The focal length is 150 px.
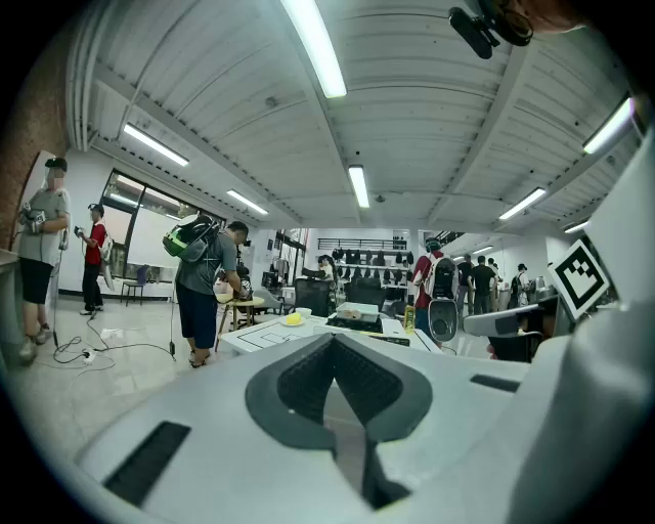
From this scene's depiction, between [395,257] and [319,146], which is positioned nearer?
[319,146]

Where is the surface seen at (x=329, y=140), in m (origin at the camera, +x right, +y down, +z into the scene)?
(0.012, -1.413, 1.553)

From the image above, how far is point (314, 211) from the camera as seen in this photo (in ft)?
13.338

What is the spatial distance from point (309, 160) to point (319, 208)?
5.523 ft

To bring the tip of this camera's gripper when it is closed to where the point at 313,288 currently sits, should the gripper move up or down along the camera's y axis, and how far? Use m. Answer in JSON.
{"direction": "down", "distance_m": 0.328}

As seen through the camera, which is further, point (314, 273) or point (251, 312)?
point (314, 273)

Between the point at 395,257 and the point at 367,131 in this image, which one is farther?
the point at 395,257

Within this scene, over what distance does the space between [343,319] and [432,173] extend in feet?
9.141

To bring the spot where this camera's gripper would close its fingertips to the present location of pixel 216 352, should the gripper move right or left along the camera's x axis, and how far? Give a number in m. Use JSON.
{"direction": "left", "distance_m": 1.315}

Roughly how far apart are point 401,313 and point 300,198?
10.735ft

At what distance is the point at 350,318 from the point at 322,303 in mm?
1574

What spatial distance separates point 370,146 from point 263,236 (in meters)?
3.939

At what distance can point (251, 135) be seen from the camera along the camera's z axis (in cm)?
167.1

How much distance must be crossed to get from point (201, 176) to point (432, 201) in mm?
4964

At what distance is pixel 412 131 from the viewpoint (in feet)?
4.649

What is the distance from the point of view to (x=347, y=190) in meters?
2.713

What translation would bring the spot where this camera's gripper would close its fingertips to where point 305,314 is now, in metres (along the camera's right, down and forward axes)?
(-0.139, 0.262, 0.759)

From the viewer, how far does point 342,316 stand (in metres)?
0.574

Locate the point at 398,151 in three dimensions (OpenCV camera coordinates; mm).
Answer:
(993, -1534, 1807)

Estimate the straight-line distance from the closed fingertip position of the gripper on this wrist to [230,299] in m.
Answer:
1.660

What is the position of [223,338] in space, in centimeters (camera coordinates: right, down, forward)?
(-36.0, 26.8, 44.2)

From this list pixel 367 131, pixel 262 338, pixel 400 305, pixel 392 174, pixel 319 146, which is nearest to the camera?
pixel 262 338

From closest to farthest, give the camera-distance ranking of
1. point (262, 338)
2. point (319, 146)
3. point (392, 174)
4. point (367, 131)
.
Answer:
1. point (262, 338)
2. point (367, 131)
3. point (319, 146)
4. point (392, 174)

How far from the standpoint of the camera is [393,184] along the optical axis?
2.598 meters

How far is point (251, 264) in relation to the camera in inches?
177.95

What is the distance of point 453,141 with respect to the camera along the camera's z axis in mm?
1360

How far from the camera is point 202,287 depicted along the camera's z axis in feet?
3.257
